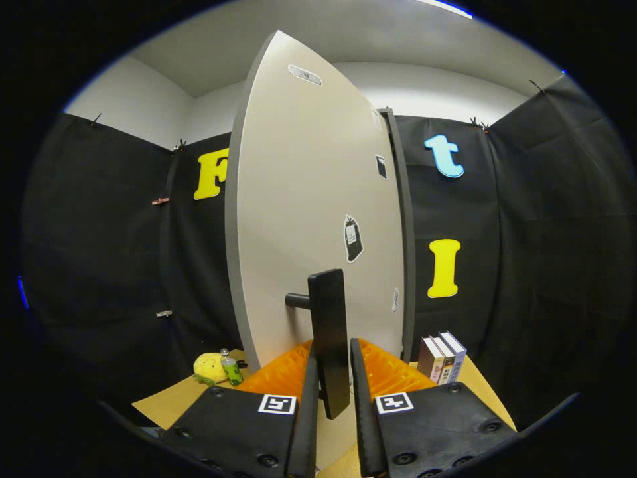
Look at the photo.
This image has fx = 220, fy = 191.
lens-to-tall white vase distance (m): no tall white vase in this image
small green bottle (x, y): (231,369)
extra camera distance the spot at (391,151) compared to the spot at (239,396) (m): 0.320
